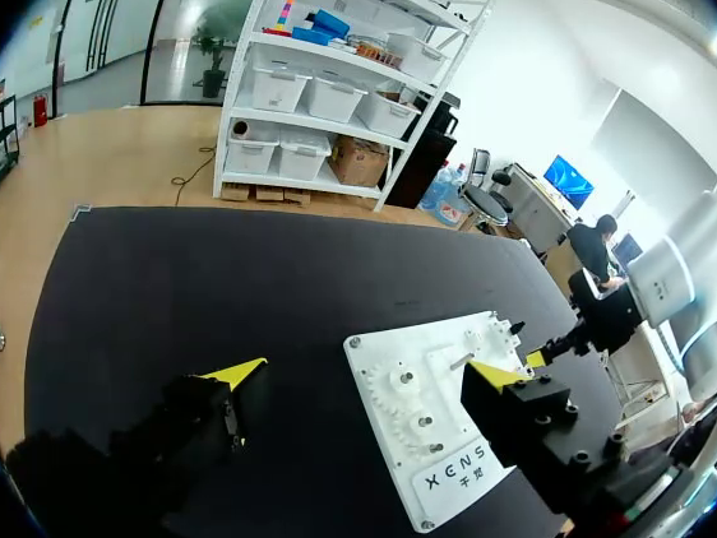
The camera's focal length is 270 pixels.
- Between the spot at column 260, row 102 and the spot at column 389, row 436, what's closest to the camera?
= spot at column 389, row 436
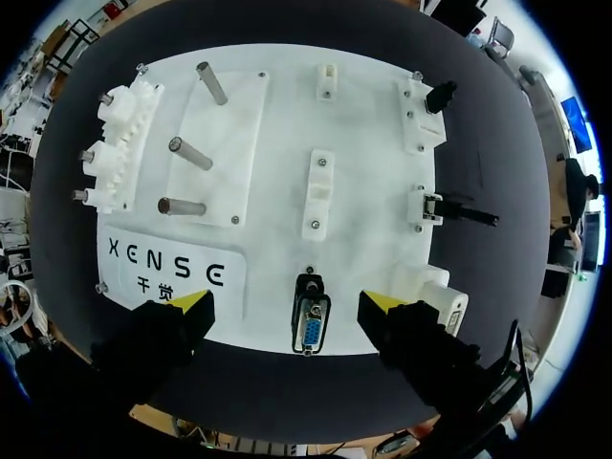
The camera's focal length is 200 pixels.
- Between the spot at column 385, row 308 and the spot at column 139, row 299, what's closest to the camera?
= spot at column 385, row 308
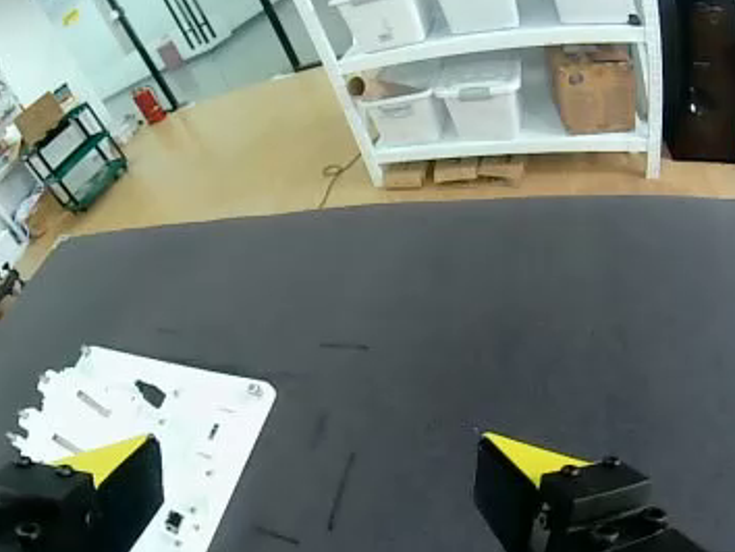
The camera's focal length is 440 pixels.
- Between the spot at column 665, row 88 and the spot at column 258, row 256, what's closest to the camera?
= spot at column 258, row 256
